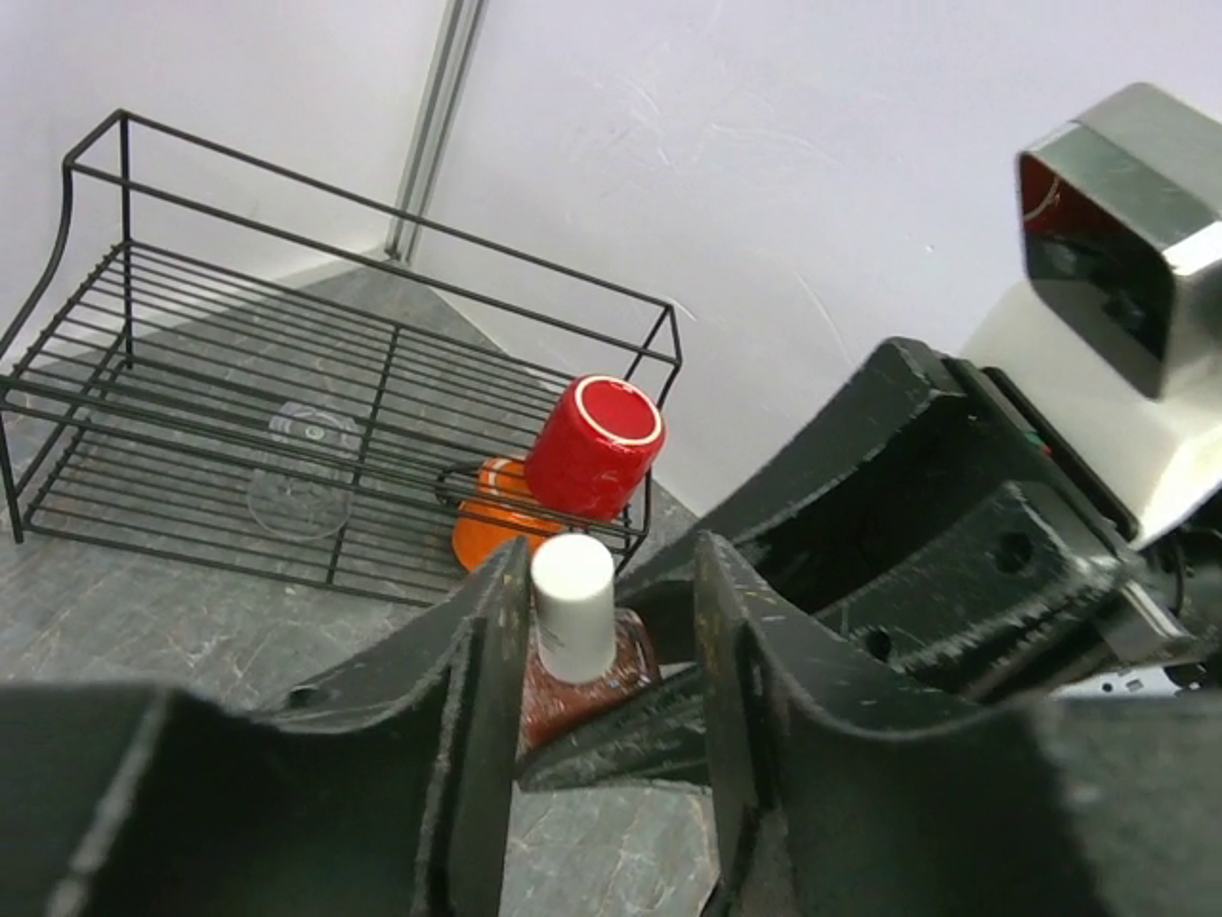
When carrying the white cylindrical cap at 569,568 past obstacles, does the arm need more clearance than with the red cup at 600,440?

no

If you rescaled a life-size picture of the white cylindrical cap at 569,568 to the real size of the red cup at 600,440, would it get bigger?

yes

